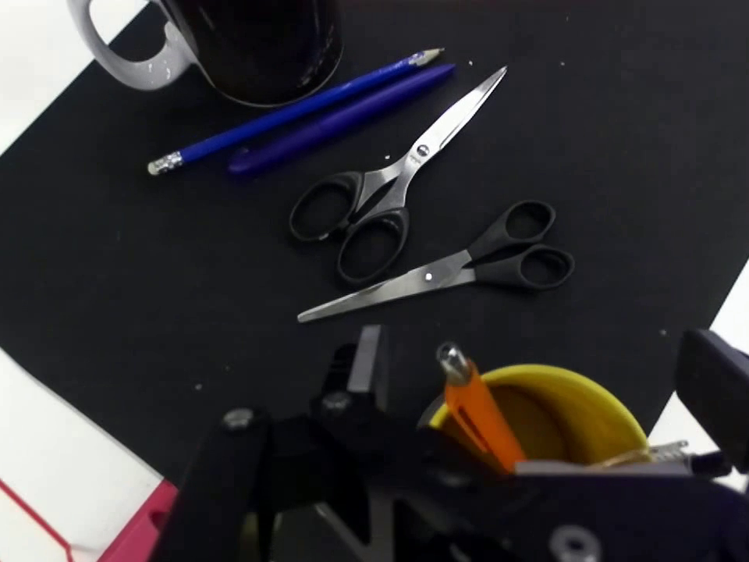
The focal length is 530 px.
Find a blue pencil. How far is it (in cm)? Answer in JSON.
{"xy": [418, 59], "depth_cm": 30.9}
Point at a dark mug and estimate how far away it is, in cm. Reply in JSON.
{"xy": [262, 45], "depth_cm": 25.8}
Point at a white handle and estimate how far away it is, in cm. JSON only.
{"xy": [147, 75], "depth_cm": 28.2}
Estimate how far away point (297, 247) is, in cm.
28.5
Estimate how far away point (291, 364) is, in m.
0.271
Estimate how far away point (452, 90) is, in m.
0.311
